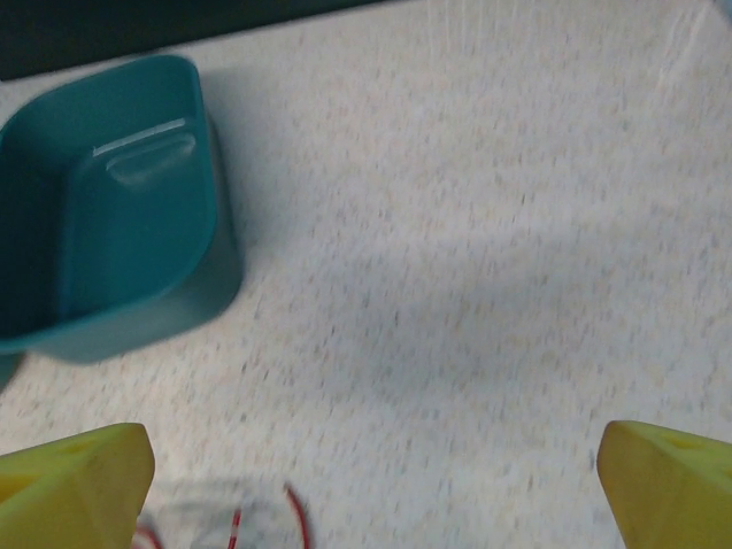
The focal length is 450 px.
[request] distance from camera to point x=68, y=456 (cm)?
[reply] Looks like 7.5 centimeters.
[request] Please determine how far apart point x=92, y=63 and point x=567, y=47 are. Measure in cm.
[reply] Roughly 50.3 centimeters in a straight line.
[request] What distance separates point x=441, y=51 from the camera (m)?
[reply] It's about 0.410 meters away.
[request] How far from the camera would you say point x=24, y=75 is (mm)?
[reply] 520 millimeters.
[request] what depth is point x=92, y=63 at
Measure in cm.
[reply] Close to 51.1 centimeters.
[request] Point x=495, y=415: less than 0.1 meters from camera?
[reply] No
